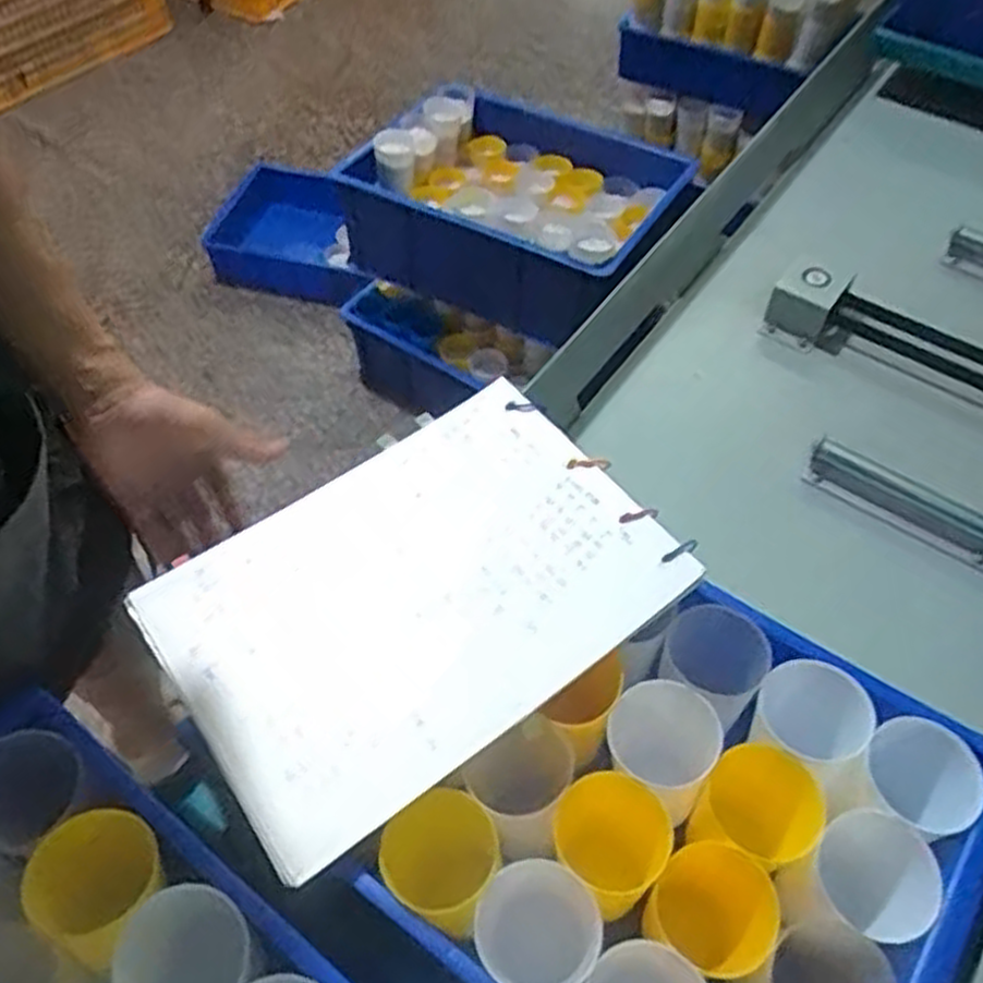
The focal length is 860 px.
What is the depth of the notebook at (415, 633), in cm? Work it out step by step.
Opposite edges: (219, 767), (611, 478)
Actual size ~ 29.8 cm
Apparent size = sqrt((611 - 219)**2 + (767 - 478)**2) = 487 px
Depth = focal length * actual size / apparent size = 860 * 29.8 / 487 = 52.6 cm
